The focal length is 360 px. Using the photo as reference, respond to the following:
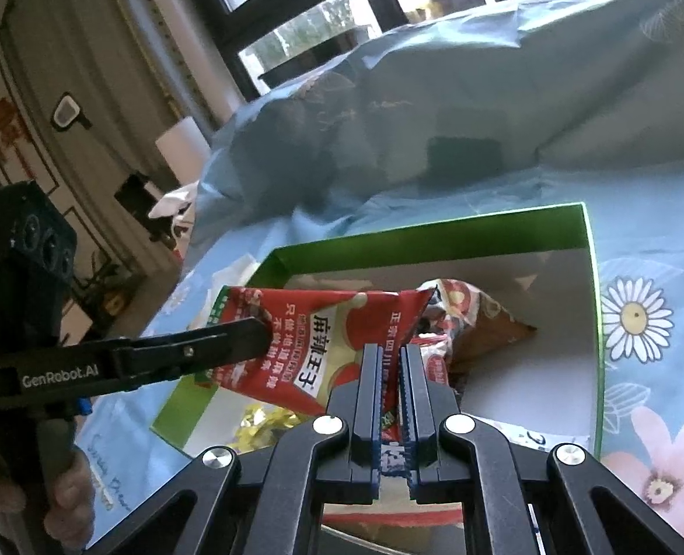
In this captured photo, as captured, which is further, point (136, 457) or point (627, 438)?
point (136, 457)

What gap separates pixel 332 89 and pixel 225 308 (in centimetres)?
43.2

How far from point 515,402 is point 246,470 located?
0.564ft

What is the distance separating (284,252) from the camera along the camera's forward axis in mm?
332

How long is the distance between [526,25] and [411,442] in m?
0.463

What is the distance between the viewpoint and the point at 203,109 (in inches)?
47.96

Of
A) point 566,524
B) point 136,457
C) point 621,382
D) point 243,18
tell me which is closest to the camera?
point 566,524

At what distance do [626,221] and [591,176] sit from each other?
0.080 m

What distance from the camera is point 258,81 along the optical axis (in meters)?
1.282

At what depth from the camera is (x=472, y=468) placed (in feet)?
0.211

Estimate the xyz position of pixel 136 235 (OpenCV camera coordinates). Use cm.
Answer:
(-126.6, -24.0, 194.5)

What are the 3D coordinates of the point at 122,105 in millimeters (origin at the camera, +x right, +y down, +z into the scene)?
(-991, -723, 1234)

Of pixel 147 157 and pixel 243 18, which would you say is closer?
pixel 243 18

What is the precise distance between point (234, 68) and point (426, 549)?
153.0 cm

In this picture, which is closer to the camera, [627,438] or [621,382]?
[627,438]

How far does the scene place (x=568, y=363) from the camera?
0.599ft

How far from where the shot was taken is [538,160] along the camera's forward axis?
0.341 m

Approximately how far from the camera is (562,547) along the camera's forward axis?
0.149 ft

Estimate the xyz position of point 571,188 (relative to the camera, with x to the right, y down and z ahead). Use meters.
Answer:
(0.219, -0.086, 0.290)

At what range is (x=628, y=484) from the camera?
11.2 cm

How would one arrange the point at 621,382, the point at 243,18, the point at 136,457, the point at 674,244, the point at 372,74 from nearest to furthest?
the point at 621,382 → the point at 674,244 → the point at 136,457 → the point at 372,74 → the point at 243,18

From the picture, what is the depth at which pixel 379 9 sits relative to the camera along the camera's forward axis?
35.65 inches

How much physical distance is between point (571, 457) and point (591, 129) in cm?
38.7
